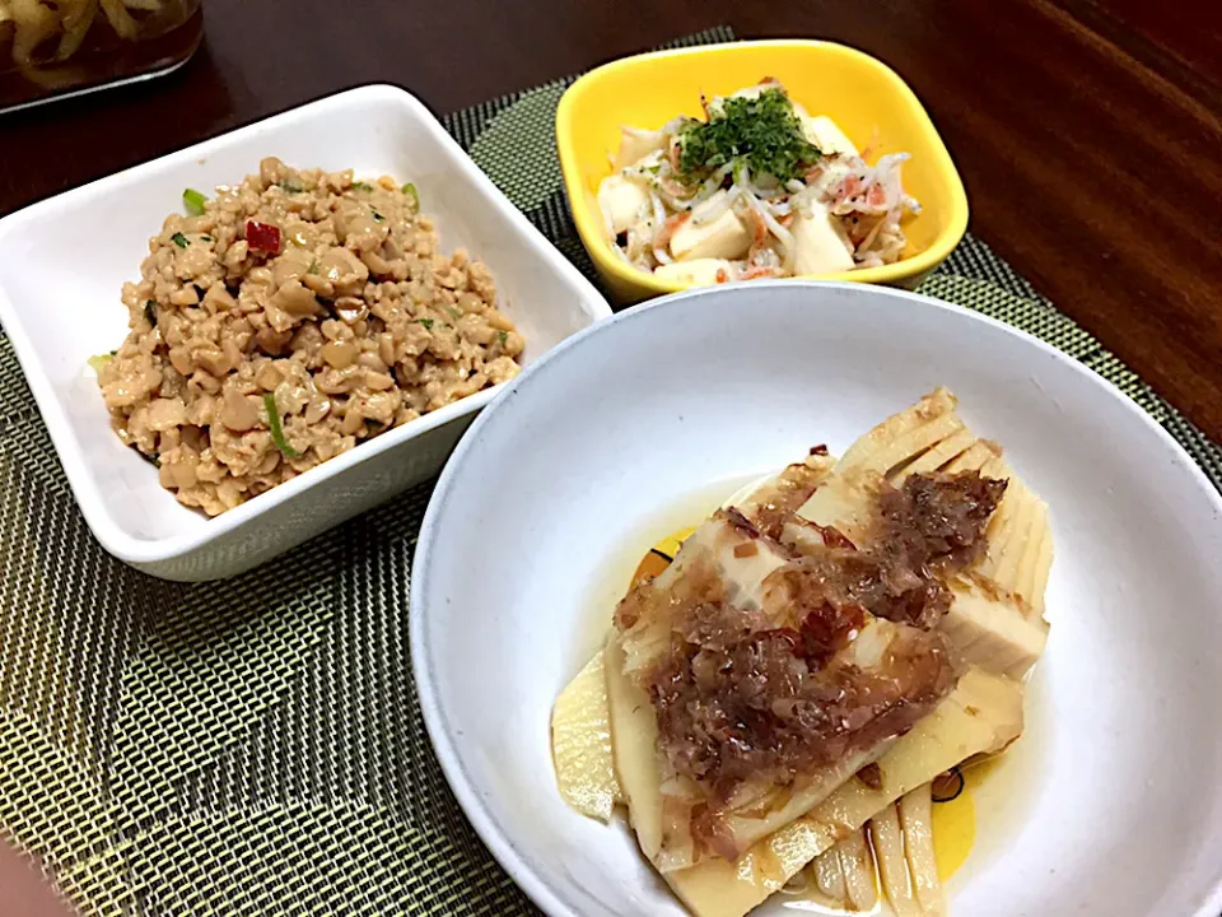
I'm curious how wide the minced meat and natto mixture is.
93 mm
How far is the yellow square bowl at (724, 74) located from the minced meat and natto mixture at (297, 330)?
156 mm
